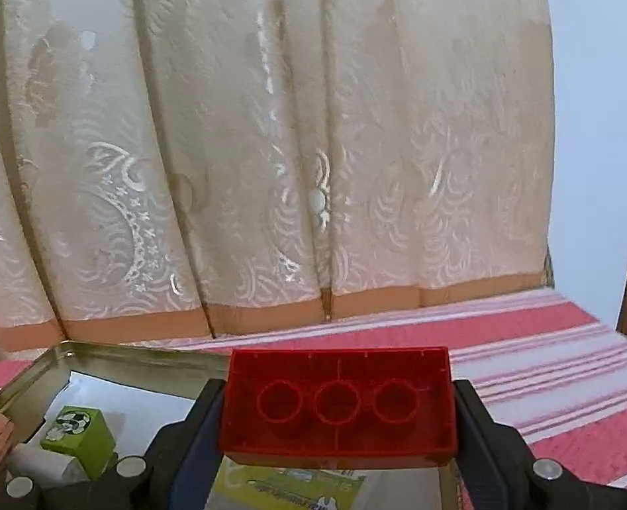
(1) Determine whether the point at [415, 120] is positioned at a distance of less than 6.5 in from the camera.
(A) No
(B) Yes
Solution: A
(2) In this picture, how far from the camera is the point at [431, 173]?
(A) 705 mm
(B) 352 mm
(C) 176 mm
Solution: B
